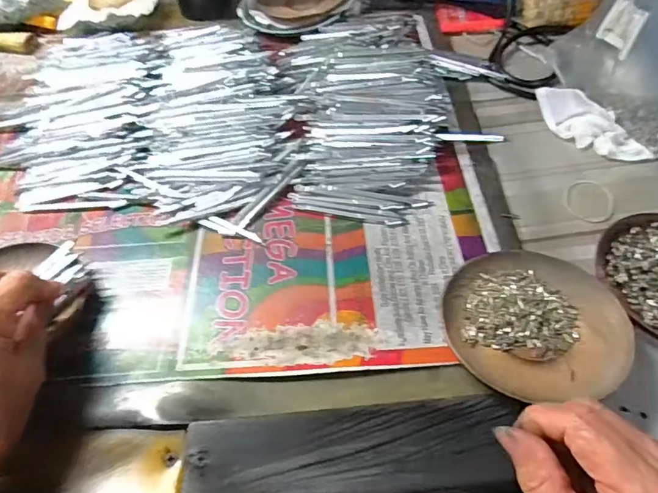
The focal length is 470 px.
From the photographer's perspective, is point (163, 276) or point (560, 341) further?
point (163, 276)

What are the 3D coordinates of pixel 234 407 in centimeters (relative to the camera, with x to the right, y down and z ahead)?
(-6.0, 10.2, 30.0)

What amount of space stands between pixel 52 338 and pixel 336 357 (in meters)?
0.196

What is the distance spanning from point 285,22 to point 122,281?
1.248 feet

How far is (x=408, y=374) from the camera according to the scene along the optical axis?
305 mm

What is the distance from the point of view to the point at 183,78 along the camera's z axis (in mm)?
467

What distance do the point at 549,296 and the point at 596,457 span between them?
14.0 centimetres

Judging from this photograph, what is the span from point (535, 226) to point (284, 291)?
0.676 feet

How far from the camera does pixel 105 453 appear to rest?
282mm

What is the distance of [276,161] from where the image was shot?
41.7cm

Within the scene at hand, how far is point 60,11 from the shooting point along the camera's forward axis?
583 millimetres

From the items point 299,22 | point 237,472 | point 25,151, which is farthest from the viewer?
point 299,22

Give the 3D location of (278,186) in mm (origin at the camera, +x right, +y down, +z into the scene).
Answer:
(-43, -52, 408)

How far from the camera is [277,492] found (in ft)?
0.869

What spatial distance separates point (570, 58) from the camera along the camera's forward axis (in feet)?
1.573

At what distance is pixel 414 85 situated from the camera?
16.65 inches

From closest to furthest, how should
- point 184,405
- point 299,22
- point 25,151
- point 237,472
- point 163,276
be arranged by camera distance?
point 237,472, point 184,405, point 163,276, point 25,151, point 299,22

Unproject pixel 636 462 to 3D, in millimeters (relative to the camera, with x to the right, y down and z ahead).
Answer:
(124, 87, 192)

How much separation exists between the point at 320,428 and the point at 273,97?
0.961 ft

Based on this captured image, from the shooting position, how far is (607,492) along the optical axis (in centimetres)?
19.4

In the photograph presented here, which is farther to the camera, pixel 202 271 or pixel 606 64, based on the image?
pixel 606 64

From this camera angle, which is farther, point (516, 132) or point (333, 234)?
point (516, 132)

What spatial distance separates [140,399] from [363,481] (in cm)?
14.9
